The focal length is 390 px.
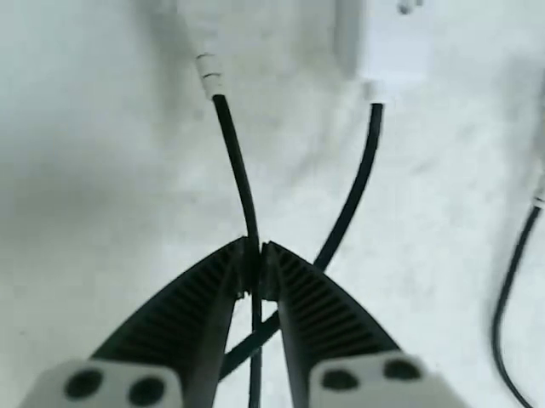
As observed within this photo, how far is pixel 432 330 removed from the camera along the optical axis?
190 millimetres

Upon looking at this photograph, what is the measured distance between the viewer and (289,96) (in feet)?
0.539

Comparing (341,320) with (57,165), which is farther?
(57,165)

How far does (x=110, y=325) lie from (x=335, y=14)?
6.54 inches

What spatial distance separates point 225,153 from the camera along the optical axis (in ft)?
0.542

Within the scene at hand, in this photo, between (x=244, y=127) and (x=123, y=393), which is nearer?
(x=123, y=393)

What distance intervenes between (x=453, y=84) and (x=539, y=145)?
0.161ft

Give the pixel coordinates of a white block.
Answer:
(381,43)

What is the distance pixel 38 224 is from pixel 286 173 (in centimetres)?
10.7

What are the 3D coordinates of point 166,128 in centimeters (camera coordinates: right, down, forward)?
(-4.2, -2.9, 16.1)

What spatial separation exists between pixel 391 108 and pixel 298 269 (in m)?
0.093

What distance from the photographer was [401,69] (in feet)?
0.501

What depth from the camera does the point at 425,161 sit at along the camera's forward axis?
17.5 centimetres

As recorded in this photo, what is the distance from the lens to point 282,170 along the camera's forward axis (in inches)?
6.66

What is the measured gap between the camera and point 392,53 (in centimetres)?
15.1

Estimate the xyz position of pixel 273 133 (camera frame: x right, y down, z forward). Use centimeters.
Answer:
(0.3, -2.8, 16.6)

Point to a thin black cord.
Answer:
[234,162]

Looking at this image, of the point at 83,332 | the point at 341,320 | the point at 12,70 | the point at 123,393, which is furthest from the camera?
the point at 83,332

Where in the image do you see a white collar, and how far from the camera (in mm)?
(206, 76), 157 mm

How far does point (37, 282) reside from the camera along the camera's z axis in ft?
0.548
